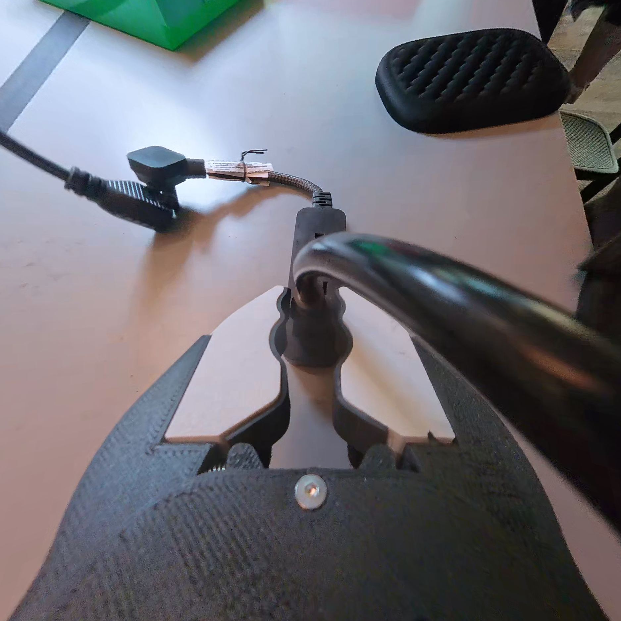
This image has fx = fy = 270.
**Question:** Which is further into the scene, pixel (76, 383) or pixel (11, 211)? Reply in plain English.
**Answer:** Pixel (11, 211), it's more distant.

**Question:** I need to know which of pixel (337, 179) and pixel (29, 563) is farther from the camera. Reply in plain English.
**Answer:** Pixel (337, 179) is the more distant one.

**Question:** Distance from camera to pixel (257, 153): does it exceed 20 centimetres? True or false?
**Answer:** true

**Question:** Kindly provide the distance between pixel (11, 211) and pixel (448, 213). Roughly is fine. Reply in plain English.
**Answer:** Looks like 39 centimetres.

**Question:** How much distance separates the camera from pixel (127, 4)? Roughly is fine. Reply in plain English.
**Answer:** The camera is 30 centimetres from pixel (127, 4).

